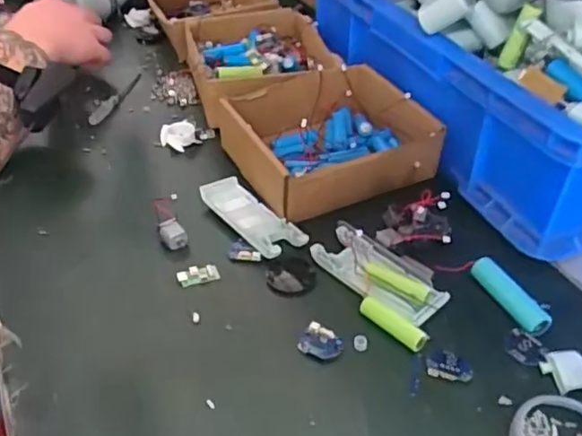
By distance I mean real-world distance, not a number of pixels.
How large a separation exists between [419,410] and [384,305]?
0.261ft

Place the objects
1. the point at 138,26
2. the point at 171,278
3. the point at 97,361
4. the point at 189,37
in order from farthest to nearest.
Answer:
1. the point at 138,26
2. the point at 189,37
3. the point at 171,278
4. the point at 97,361

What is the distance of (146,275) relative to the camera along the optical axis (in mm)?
483

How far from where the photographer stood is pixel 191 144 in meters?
0.611

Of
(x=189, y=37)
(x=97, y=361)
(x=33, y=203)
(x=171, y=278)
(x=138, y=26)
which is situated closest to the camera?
(x=97, y=361)

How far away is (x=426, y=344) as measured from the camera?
0.424m

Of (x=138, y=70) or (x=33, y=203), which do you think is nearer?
(x=33, y=203)

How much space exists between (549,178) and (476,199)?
8.4cm

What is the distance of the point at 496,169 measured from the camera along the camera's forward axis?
0.502m

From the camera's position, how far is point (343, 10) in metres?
0.663

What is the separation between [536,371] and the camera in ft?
1.356

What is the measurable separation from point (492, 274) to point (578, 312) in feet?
0.210

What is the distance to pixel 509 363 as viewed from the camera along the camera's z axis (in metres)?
0.419

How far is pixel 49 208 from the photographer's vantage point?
54.1cm

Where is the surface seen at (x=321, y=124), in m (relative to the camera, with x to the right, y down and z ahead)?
(0.031, -0.097, 0.640)

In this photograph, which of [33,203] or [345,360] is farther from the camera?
[33,203]

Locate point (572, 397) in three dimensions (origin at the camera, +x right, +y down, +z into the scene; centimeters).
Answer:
(17.6, 11.3, 39.5)

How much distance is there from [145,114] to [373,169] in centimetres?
27.5

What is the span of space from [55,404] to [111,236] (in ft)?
0.530

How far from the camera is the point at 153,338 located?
436mm

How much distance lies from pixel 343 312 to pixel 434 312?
63 mm

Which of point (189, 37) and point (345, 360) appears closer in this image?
point (345, 360)

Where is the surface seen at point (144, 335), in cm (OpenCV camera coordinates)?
(-10.5, 8.5, 43.8)
